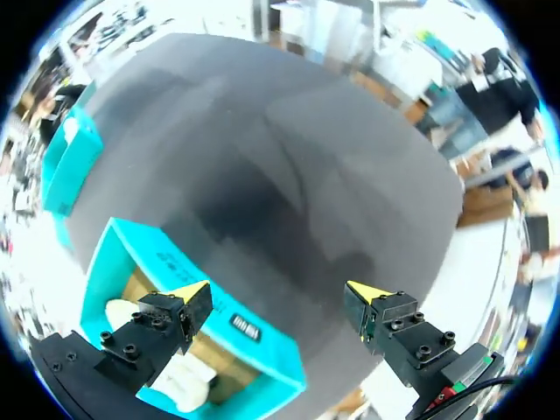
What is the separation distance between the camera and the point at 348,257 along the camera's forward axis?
33.1 cm

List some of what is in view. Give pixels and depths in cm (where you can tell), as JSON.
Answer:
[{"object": "shoe", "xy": [188, 385]}, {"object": "box wall", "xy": [179, 266], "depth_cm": 26.8}]

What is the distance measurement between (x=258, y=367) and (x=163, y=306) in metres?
0.18

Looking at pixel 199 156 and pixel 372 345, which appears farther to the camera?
pixel 199 156

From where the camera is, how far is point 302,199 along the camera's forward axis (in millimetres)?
350

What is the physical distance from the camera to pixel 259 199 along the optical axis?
0.35 metres

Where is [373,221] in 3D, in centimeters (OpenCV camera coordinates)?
(19.3, 1.6, 34.5)

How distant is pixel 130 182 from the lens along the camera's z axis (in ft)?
1.15

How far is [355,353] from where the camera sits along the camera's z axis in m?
0.29

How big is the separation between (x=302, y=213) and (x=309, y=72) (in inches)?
16.86

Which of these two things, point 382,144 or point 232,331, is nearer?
point 232,331

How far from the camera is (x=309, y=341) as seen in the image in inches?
11.74

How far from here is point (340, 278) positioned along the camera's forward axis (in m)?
0.32

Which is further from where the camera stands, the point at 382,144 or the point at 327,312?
the point at 382,144

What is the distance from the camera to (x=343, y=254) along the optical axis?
0.33 m

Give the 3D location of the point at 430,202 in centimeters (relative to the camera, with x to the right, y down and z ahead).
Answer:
(38.8, -3.0, 35.7)

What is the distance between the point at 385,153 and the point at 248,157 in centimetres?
31.9

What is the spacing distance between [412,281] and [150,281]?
1.904 ft
